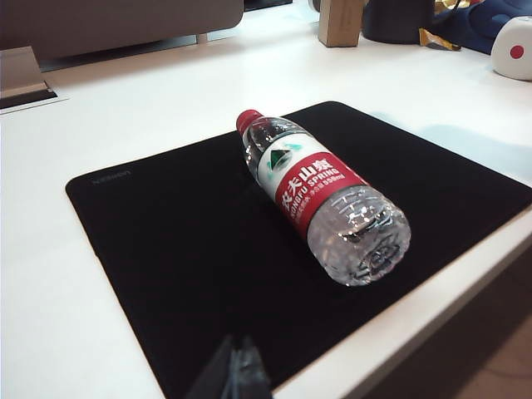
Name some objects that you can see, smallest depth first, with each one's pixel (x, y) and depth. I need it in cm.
- plastic water bottle: [357, 234], 23.2 cm
- black mouse pad: [194, 253], 28.9 cm
- white dice plush: [511, 52], 59.7 cm
- blue fabric item: [475, 27], 72.5 cm
- brown cardboard box: [340, 21], 73.5 cm
- yellow snack wrapper: [427, 39], 75.4 cm

